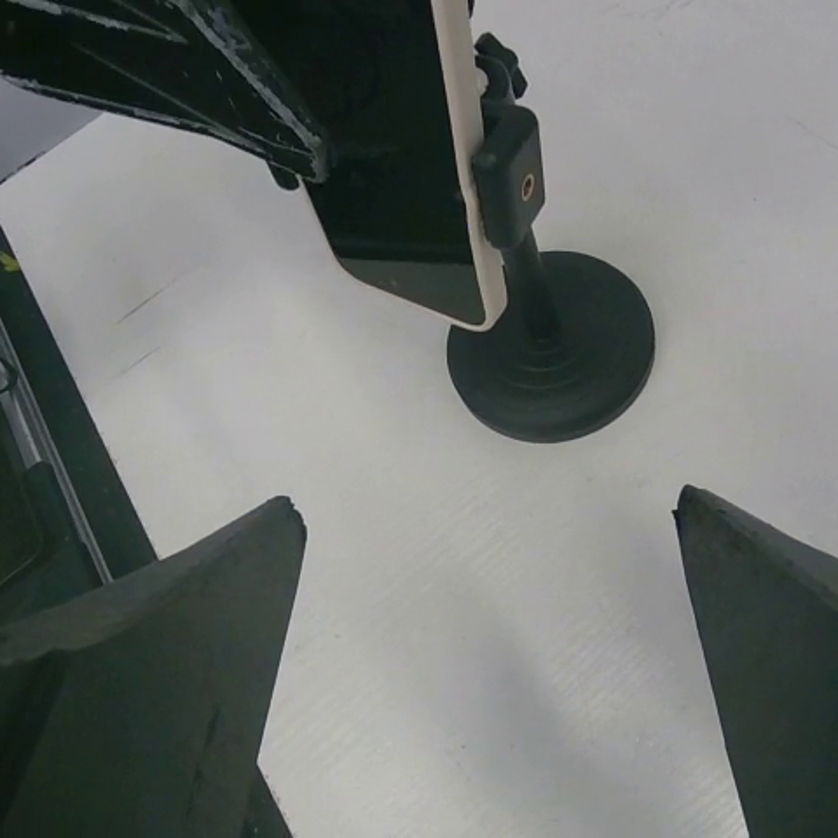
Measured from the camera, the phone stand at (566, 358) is three hundred fifty-one millimetres away.
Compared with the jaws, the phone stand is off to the right.
